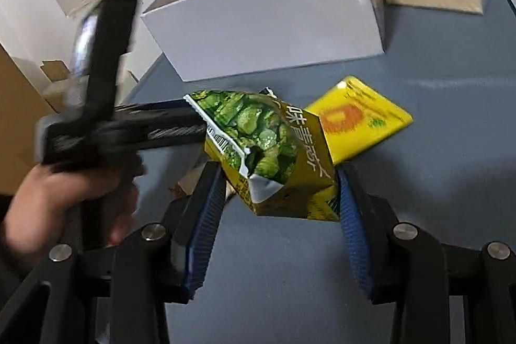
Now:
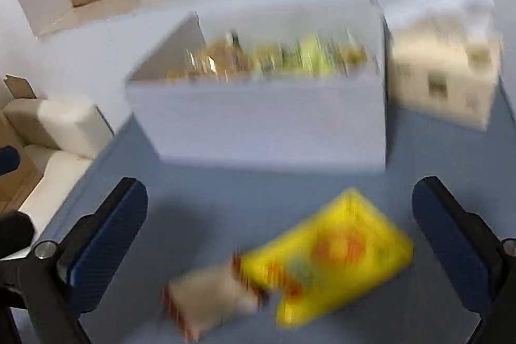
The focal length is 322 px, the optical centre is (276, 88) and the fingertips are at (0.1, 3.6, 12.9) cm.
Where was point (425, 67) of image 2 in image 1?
out of view
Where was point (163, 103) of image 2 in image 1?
[176, 18]
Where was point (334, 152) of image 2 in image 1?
[332, 39]
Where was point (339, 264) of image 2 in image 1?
[337, 126]
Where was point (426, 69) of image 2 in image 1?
out of view
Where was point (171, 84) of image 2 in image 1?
out of view
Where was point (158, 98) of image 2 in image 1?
[170, 11]
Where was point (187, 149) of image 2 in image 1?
[204, 62]
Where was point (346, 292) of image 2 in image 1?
[345, 149]
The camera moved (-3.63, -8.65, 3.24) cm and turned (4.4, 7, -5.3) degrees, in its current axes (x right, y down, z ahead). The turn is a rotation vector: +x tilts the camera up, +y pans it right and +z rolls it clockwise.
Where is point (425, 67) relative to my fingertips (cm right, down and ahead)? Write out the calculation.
Same point in image 1: out of view, so can't triangulate
Depth ≈ 33.1 cm
Right of the camera ≈ 16.6 cm
Down from the camera ≈ -2.3 cm
Offset = (right, down, depth) - fingertips = (16.6, -2.3, 33.1) - (0.1, 3.6, 12.9) = (16.5, -5.9, 20.2) cm
Is that point where the fingertips would close? no
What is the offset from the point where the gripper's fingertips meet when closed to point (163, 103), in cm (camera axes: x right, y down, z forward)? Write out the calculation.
Same point in image 1: (176, 18)
Lens distortion: too large to triangulate
Depth ≈ 32.9 cm
Right of the camera ≈ -12.0 cm
Down from the camera ≈ 1.7 cm
Offset = (right, down, depth) - fingertips = (-12.0, 1.7, 32.9) - (0.1, 3.6, 12.9) = (-12.1, -1.9, 20.0) cm
Is that point where the fingertips would close? no
